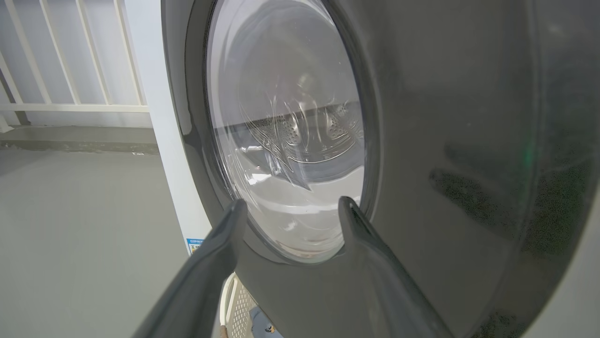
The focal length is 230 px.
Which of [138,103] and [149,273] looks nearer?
[149,273]

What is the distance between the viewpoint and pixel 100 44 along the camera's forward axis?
1.051m

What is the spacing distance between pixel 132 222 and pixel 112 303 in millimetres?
302

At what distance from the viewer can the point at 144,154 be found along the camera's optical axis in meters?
1.212

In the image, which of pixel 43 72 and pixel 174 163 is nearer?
pixel 174 163

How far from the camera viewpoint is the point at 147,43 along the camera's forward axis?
0.353 m

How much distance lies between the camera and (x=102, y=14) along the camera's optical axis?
0.992 meters

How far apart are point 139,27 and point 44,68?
1.272 meters

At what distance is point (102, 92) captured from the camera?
3.788 ft

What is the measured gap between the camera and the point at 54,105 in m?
1.160

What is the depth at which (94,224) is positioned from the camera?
0.756m

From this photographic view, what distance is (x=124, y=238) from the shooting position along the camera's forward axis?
28.07 inches

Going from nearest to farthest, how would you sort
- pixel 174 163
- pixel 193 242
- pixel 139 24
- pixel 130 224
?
pixel 139 24 < pixel 174 163 < pixel 193 242 < pixel 130 224

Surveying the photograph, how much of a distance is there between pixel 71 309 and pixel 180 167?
0.450 meters

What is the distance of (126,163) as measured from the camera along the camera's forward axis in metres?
1.130

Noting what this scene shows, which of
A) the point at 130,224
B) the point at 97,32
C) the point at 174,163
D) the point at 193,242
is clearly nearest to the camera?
the point at 174,163

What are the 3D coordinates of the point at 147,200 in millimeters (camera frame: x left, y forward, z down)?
(579, 881, 135)

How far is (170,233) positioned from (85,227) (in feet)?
0.952

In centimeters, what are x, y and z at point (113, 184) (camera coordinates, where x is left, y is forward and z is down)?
(78.7, 96.4, 7.9)

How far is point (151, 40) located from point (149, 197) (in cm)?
73.2

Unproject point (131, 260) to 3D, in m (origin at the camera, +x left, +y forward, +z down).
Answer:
(0.477, 0.646, 0.269)

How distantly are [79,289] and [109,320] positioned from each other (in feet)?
0.479

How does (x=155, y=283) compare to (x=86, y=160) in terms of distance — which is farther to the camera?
(x=86, y=160)
